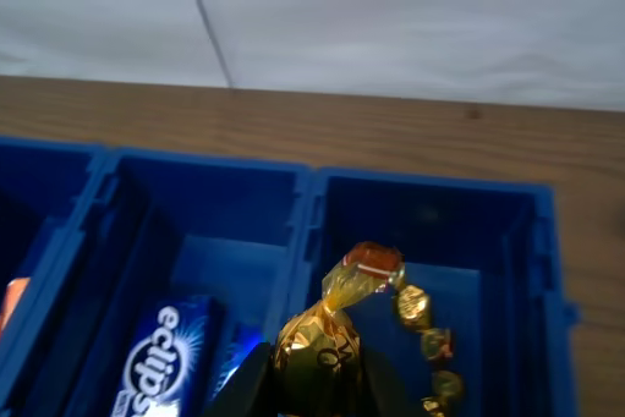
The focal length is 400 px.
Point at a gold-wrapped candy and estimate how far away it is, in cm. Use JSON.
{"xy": [317, 344], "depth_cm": 8.4}
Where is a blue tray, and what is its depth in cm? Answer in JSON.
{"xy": [232, 230], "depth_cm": 23.9}
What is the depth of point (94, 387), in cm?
18.5
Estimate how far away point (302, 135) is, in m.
0.293
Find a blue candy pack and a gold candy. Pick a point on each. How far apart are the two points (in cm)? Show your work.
Blue candy pack: at (164, 372), depth: about 19.7 cm
Gold candy: at (412, 300), depth: about 21.6 cm
Gap across the image: about 13.1 cm
Depth gap = 21.6 - 19.7 = 1.9 cm
Distance = sqrt(gap across the image^2 + depth gap^2) = sqrt(13.1^2 + 1.9^2) = 13.2 cm
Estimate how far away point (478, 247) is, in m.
0.209
